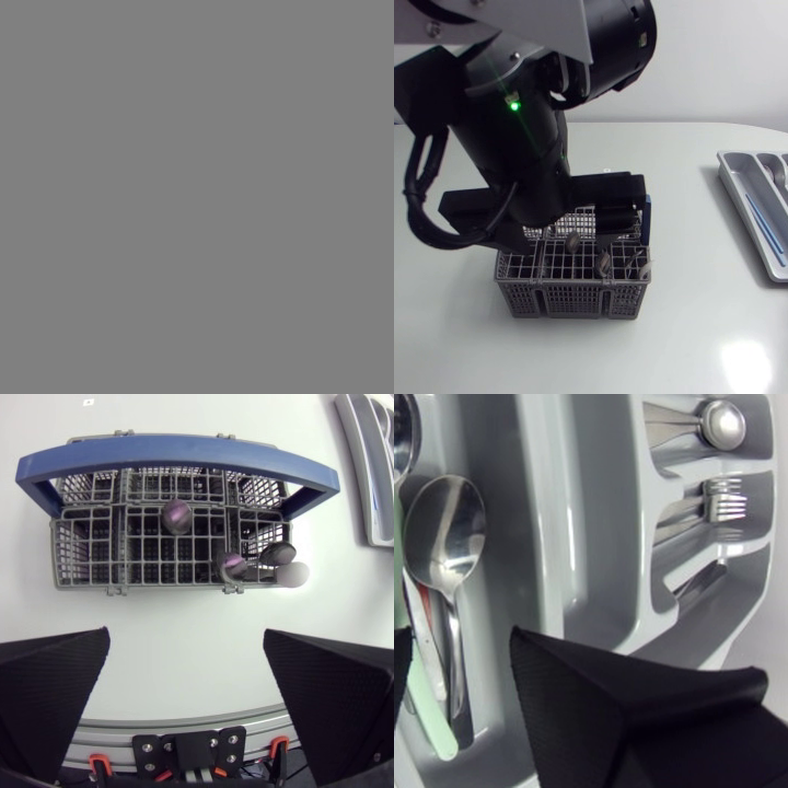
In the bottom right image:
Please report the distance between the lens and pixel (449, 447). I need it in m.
Roughly 0.106 meters from the viewpoint.
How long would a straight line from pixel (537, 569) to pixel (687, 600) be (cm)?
Roughly 20.6 centimeters in a straight line.
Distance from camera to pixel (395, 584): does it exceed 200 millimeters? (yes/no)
No
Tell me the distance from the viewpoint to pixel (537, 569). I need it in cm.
The depth is 11.1 centimeters.
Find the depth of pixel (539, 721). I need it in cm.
Approximately 10.7 centimeters.
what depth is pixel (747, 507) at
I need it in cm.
Approximately 30.8 centimeters.
